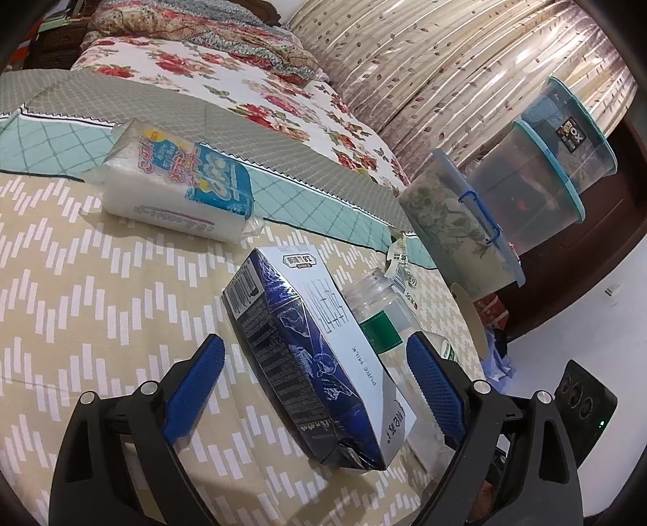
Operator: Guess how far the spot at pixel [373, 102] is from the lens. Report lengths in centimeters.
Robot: Approx. 125.4 centimeters
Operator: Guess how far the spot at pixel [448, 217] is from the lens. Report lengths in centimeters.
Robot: Approx. 62.0 centimeters
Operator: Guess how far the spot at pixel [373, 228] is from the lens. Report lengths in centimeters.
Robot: Approx. 37.3 centimeters
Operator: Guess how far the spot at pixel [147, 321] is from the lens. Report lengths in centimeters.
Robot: Approx. 9.9 centimeters
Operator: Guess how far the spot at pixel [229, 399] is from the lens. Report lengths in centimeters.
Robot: Approx. 10.7 centimeters
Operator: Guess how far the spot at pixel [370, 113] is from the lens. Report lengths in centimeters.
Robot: Approx. 129.1 centimeters
